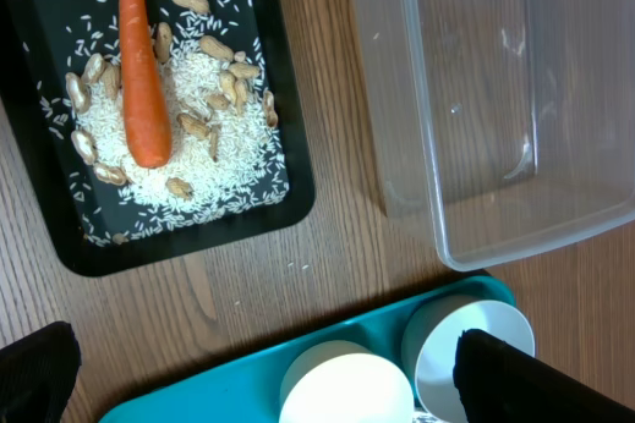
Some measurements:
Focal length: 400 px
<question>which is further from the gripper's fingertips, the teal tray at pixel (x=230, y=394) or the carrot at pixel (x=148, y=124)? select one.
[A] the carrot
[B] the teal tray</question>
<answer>[B]</answer>
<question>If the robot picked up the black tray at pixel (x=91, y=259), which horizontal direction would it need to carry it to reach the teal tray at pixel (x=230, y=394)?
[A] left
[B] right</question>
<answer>[B]</answer>
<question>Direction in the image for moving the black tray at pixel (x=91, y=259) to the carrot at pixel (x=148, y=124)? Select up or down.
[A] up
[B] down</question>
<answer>[A]</answer>
